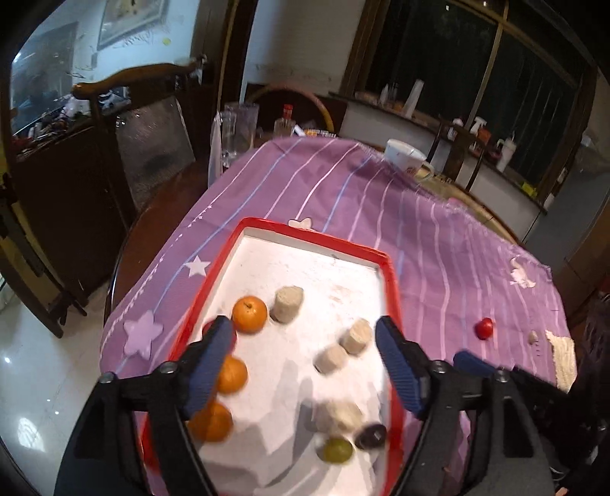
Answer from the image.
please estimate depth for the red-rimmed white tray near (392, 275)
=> 11.0 inches
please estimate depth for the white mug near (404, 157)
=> 18.4 inches
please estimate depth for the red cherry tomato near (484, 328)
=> 10.2 inches
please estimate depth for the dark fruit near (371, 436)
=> 6.0 inches
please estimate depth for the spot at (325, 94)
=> 54.1 inches
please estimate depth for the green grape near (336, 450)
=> 5.4 inches
